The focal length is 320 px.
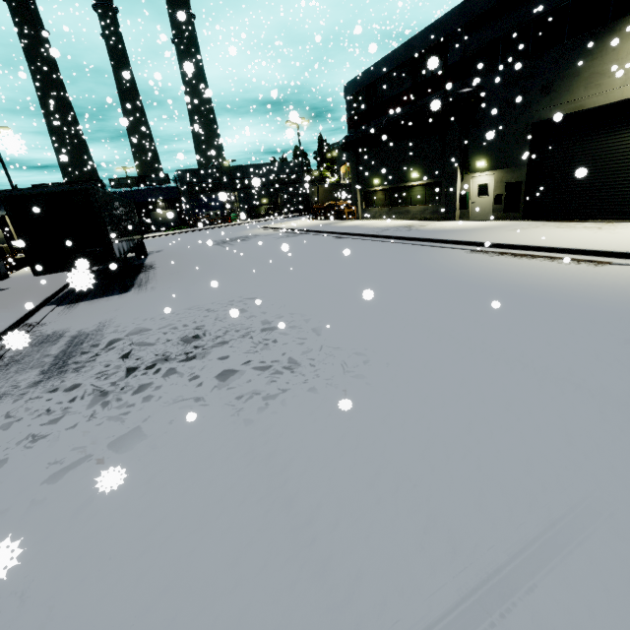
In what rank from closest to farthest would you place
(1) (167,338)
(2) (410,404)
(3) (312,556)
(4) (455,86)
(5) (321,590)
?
1. (5) (321,590)
2. (3) (312,556)
3. (2) (410,404)
4. (1) (167,338)
5. (4) (455,86)

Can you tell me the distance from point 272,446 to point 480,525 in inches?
83.0

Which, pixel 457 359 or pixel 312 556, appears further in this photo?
pixel 457 359

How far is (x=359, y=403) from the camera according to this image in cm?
412

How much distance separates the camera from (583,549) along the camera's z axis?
2.25 m

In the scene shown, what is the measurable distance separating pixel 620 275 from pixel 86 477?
10984mm

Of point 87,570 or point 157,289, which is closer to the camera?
point 87,570

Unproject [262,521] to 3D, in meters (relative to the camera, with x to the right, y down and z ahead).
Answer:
(-0.46, 1.80, 2.75)

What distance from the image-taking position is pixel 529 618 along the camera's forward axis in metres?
1.94

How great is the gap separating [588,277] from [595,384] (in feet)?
17.2

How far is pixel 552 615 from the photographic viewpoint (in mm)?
1937

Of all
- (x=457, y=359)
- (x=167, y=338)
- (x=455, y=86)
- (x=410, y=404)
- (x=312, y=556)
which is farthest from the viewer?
(x=455, y=86)

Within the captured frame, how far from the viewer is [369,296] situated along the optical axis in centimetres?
452

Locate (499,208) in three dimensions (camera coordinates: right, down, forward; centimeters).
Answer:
(1032, -597, 1761)

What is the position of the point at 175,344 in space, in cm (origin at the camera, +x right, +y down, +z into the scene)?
(-301, 63, 680)

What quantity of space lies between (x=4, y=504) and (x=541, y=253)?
1309 centimetres

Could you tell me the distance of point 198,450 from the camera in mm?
3662

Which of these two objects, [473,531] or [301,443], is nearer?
[473,531]

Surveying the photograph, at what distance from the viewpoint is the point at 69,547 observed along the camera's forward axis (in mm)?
2732

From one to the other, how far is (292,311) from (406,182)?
19717mm

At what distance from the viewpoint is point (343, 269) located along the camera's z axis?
11.7 metres

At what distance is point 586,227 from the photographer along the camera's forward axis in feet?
40.0

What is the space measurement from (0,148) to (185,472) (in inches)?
128
